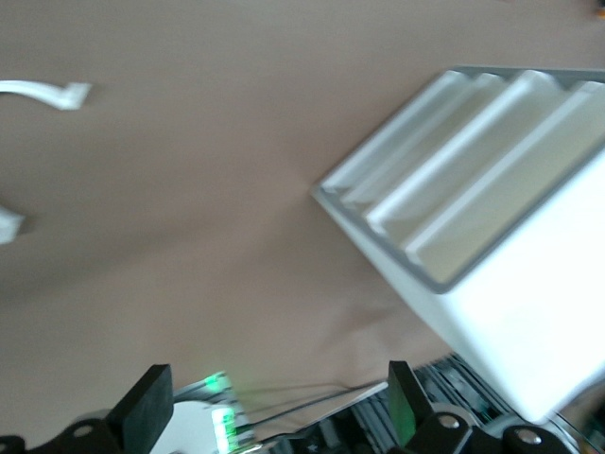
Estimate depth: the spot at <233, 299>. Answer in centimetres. 57.8 cm
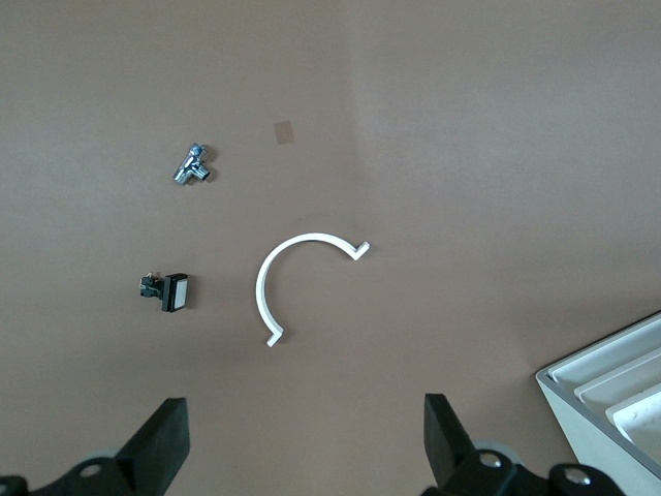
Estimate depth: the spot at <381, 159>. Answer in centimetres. 54.4 cm
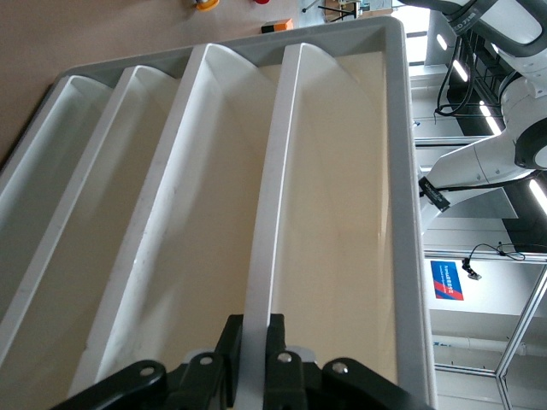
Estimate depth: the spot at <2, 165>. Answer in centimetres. 25.1 cm
